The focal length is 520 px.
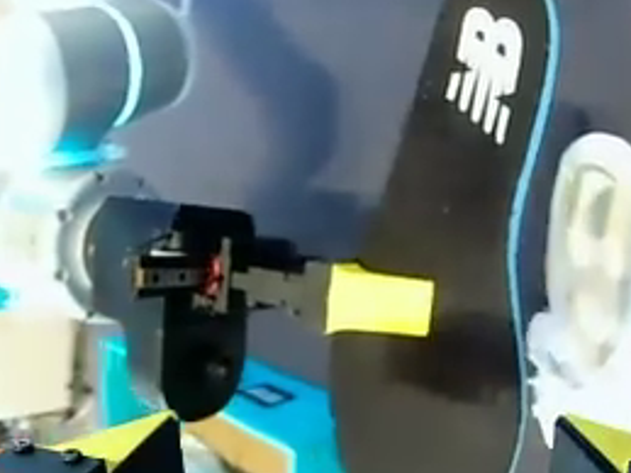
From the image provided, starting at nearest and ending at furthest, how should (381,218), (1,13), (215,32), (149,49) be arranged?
(381,218), (149,49), (215,32), (1,13)

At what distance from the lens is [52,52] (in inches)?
11.74

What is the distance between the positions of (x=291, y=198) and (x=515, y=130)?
47.3 centimetres

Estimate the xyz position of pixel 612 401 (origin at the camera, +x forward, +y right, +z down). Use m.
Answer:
(0.339, 0.228, 0.131)

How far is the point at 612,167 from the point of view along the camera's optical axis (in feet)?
1.03

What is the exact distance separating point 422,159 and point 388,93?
0.37m

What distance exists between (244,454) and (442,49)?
2.122ft

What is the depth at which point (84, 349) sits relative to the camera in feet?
7.89

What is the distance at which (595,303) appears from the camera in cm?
33.3

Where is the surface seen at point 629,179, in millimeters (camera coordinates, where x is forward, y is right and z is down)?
(313, 220, -40)

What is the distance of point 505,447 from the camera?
17.3cm

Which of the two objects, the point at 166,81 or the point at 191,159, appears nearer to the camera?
the point at 166,81

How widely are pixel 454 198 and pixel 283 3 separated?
56.3 cm

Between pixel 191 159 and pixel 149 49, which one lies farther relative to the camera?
pixel 191 159

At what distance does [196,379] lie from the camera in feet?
0.81

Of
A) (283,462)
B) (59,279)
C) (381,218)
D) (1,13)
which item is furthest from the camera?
(1,13)

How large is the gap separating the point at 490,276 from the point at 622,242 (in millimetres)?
213

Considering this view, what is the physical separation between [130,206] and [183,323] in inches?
2.74

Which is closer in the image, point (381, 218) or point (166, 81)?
point (381, 218)

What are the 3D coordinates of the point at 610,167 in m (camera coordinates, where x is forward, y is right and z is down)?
(0.313, 0.203, -0.048)

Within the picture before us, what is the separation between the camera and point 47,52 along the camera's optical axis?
0.974ft

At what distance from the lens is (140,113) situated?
384 millimetres

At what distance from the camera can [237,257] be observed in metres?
0.22
